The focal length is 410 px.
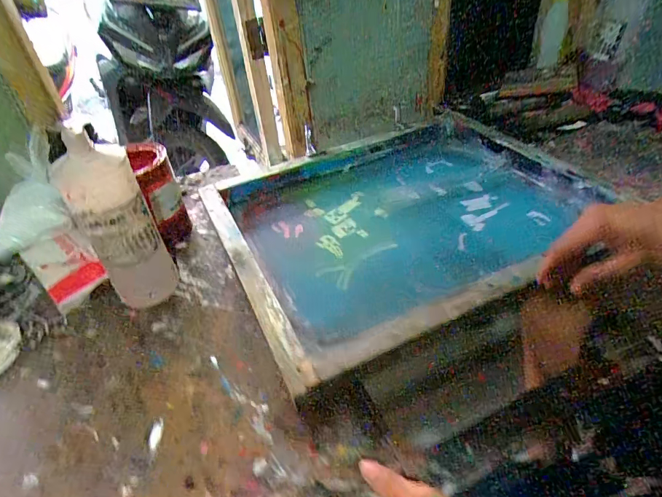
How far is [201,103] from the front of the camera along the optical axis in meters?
1.531

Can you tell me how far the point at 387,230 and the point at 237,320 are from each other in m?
0.266

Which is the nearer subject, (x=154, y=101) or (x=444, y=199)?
(x=444, y=199)

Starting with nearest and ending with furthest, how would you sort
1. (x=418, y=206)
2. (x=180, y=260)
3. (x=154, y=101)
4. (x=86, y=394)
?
(x=86, y=394), (x=180, y=260), (x=418, y=206), (x=154, y=101)

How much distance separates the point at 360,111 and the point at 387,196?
0.301m

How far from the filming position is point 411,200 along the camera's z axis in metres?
0.704

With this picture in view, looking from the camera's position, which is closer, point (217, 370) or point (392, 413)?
point (392, 413)

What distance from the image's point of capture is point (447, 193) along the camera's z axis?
0.708m

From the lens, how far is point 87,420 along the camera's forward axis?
1.447ft

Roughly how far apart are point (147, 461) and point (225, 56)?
115.3 cm

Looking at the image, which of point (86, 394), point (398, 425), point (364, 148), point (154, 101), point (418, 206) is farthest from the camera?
point (154, 101)

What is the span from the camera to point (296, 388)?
413 mm

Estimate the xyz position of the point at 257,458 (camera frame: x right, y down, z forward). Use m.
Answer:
(-0.071, 0.204, 0.401)

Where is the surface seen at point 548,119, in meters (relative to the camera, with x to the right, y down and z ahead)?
(0.429, -0.255, 0.818)

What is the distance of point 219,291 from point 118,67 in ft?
3.980

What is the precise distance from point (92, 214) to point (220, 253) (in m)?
0.204

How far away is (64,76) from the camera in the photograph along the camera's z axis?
2066 mm

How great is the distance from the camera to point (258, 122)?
1.011 meters

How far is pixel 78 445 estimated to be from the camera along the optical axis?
1.384 ft

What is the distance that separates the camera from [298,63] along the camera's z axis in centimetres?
82.7

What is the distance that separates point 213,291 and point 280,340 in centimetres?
16.8

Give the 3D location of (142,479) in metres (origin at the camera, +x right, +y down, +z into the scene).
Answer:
(-0.179, 0.219, 0.392)
